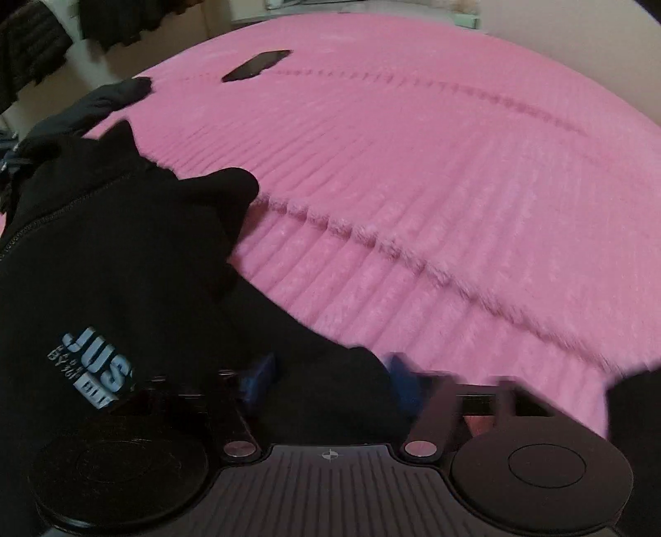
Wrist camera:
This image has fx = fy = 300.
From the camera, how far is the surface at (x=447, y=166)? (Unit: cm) I'd estimate 26.0 centimeters.
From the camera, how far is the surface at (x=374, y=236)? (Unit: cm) I'd estimate 21.9 centimeters.
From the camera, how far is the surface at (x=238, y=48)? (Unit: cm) I'd estimate 64.8 centimeters.
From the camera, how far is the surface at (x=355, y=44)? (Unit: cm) I'd estimate 52.5 centimeters.
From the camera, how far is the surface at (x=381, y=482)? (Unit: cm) I'd estimate 4.9 centimeters.
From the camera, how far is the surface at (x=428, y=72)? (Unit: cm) I'd estimate 40.7 centimeters.
